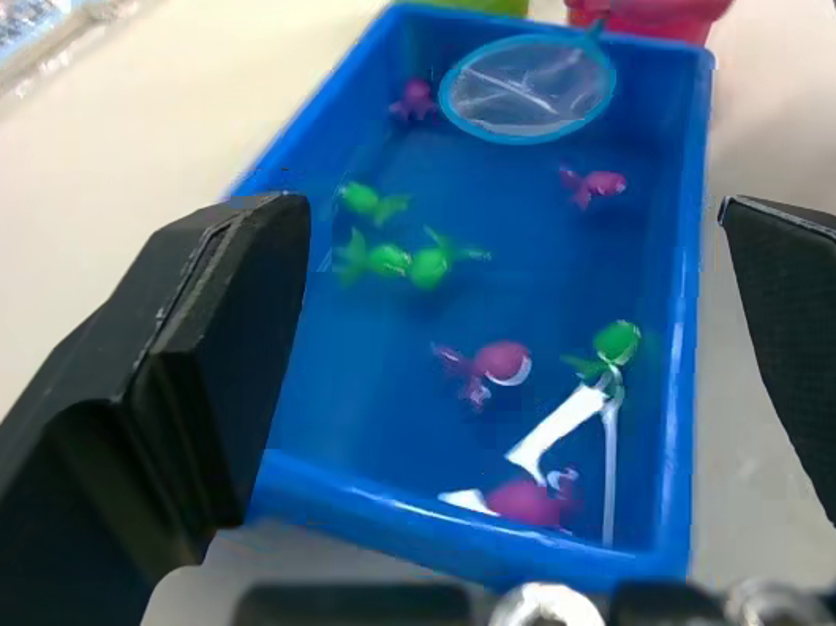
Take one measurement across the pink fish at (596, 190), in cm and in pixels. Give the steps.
Physical span ~ 2.9 cm
Endpoints: (566, 187), (619, 193)
Span in the image = sqrt((619 - 566)**2 + (193 - 187)**2) = 53 px
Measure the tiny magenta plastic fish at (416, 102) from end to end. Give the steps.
Physical span ~ 2.6 cm
Endpoints: (404, 121), (429, 86)
Span in the image = sqrt((429 - 404)**2 + (121 - 86)**2) = 43 px
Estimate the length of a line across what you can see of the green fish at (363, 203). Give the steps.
Physical span ~ 3.0 cm
Endpoints: (340, 197), (396, 212)
Span in the image = sqrt((396 - 340)**2 + (212 - 197)**2) = 58 px
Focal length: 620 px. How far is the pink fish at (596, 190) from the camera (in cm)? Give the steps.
Distance from the camera = focal length * physical span / span in the image = 620 * 2.9 / 53 = 33.9 cm
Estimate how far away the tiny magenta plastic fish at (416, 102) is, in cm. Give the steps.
Distance from the camera = focal length * physical span / span in the image = 620 * 2.6 / 43 = 37.5 cm
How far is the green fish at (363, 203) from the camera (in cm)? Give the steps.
Distance from the camera = focal length * physical span / span in the image = 620 * 3.0 / 58 = 32.1 cm
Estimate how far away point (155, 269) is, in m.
0.066
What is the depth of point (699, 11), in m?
0.345
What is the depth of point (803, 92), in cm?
43.4
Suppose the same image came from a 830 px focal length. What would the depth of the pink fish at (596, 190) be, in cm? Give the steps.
Distance from the camera = focal length * physical span / span in the image = 830 * 2.9 / 53 = 45.4 cm
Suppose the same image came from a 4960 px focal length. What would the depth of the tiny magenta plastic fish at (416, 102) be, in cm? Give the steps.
Distance from the camera = focal length * physical span / span in the image = 4960 * 2.6 / 43 = 299.9 cm
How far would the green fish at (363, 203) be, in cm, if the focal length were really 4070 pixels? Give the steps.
Distance from the camera = focal length * physical span / span in the image = 4070 * 3.0 / 58 = 210.5 cm
